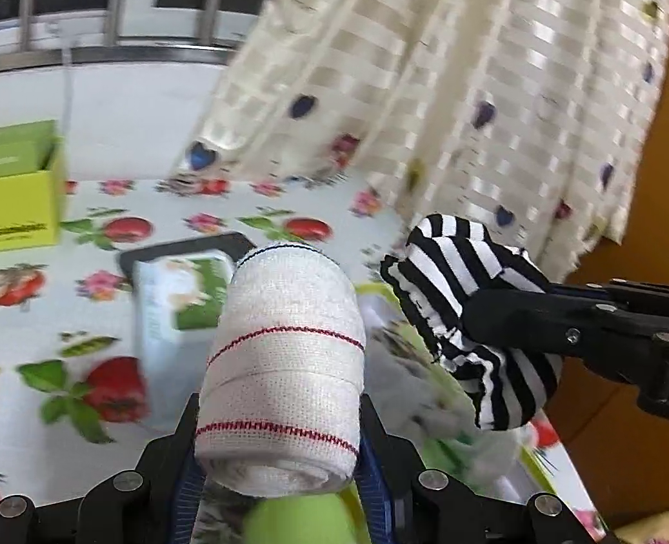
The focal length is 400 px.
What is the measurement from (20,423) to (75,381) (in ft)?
0.195

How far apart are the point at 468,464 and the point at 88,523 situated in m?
0.258

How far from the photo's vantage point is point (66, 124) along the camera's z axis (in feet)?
1.511

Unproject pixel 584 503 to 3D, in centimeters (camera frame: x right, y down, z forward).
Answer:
(24.9, 20.7, 27.3)

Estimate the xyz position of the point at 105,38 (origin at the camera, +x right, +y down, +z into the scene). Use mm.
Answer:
(-311, -350, 431)

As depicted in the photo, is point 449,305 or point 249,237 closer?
point 449,305

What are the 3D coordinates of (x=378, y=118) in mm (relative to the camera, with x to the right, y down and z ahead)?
(77, -249, 612)

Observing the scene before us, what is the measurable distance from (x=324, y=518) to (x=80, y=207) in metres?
0.506

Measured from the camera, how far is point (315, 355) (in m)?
0.099

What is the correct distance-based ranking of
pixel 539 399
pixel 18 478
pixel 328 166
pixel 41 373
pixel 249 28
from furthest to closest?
pixel 328 166 > pixel 249 28 > pixel 41 373 > pixel 18 478 > pixel 539 399

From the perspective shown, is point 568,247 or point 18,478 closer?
point 18,478

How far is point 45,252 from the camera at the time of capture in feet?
1.203

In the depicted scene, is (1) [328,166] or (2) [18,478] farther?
(1) [328,166]

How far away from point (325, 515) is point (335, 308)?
128 mm

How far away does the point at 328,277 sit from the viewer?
0.123 meters

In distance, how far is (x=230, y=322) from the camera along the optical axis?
10.9 cm

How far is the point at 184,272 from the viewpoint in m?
0.295

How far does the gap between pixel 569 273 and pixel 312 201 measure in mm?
725

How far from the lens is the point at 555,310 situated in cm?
10.9

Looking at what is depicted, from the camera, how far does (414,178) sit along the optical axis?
0.704 metres

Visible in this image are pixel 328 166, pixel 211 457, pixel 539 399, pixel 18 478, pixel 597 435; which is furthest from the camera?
pixel 597 435

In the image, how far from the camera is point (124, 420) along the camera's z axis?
242mm

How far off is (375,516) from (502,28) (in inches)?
26.93
